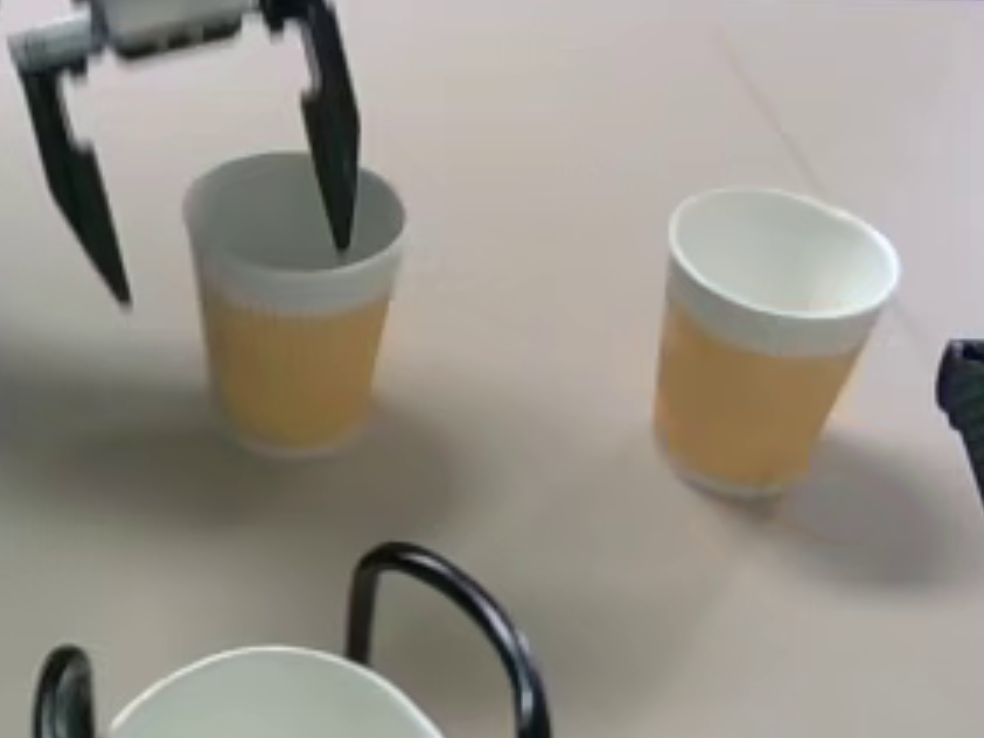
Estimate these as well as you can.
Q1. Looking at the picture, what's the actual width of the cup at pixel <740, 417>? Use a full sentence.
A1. Measured across, the cup at pixel <740, 417> comes to 60mm.

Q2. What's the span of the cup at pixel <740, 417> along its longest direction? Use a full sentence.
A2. The maximum extent of the cup at pixel <740, 417> is roughly 102mm.

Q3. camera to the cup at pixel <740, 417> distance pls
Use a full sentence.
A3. The cup at pixel <740, 417> is at a depth of 450mm.

